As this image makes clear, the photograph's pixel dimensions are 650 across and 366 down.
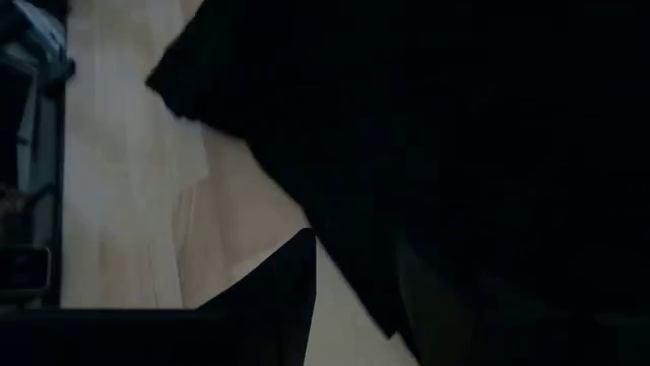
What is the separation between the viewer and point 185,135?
0.296m

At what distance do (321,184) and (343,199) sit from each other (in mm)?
20

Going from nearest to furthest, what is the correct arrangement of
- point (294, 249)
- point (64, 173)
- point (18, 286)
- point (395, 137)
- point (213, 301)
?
1. point (213, 301)
2. point (294, 249)
3. point (395, 137)
4. point (18, 286)
5. point (64, 173)

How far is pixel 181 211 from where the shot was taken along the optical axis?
272 mm

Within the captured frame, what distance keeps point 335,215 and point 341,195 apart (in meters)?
0.013

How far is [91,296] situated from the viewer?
11.45 inches

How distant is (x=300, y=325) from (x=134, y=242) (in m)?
0.265

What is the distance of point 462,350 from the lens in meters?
0.064

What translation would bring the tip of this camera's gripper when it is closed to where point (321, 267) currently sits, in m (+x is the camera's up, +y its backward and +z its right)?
(-0.034, -0.099, -0.012)

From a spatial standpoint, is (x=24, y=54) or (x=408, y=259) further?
(x=24, y=54)

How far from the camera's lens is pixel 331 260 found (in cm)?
20.5

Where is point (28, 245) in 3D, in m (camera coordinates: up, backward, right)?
(-0.057, -0.308, -0.280)

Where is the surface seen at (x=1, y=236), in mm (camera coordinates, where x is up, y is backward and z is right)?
(-47, -300, -297)

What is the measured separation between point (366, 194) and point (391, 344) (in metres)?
0.086

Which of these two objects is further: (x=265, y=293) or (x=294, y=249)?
(x=294, y=249)

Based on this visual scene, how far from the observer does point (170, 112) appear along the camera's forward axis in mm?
314

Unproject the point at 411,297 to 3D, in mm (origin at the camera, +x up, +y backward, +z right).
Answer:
(-31, -90, 24)

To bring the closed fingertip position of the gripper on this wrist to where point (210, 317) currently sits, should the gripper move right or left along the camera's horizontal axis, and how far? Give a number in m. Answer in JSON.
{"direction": "left", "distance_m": 0.023}

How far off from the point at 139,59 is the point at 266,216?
0.865 ft

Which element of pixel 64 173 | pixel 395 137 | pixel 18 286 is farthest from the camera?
pixel 64 173

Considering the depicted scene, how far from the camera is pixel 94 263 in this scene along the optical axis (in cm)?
30.1

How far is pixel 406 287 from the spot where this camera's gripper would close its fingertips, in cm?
2.3

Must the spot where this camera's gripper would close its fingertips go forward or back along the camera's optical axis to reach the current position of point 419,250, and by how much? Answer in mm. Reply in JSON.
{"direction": "back", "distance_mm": 23}

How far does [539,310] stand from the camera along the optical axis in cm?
5.6

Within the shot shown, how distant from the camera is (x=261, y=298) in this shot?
0.061 meters

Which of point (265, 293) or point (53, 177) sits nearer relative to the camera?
point (265, 293)

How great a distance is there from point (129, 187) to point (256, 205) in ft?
0.496
